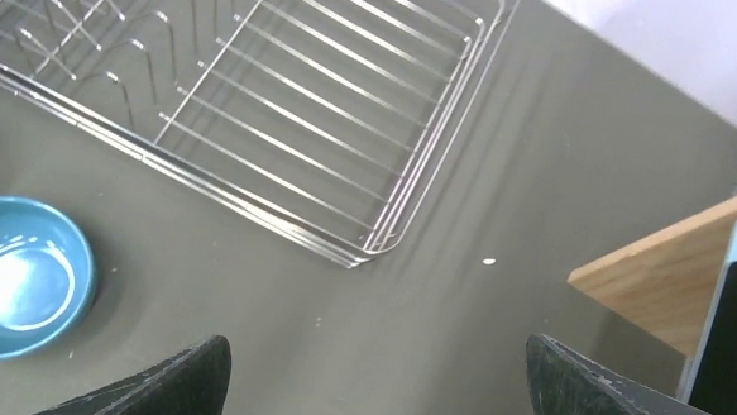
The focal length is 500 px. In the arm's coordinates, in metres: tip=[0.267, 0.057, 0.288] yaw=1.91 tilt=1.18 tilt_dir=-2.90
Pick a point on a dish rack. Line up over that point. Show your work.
Dish rack: pixel (304, 96)
Where the gripper would land: (300, 399)
Error right in the picture ~ -0.014 m
Error up in the picture ~ 0.277 m
Picture right, in the arm's axes = (cos(yaw), sin(yaw)) = (cos(1.91), sin(1.91)) = (-0.333, 0.943)
Picture up, in the arm's axes = (-sin(yaw), cos(yaw)) = (-0.943, -0.333)
Move = error right * picture right + error up * picture up = -0.014 * (-0.333, 0.943) + 0.277 * (-0.943, -0.333) = (-0.257, -0.105) m
Target = tip + move = (0.267, 0.057) + (-0.257, -0.105) = (0.010, -0.048) m
Length of the move = sqrt((-0.257)**2 + (-0.105)**2) = 0.278 m
Lined up already (within 0.02 m)? 0.278 >= 0.02, so no
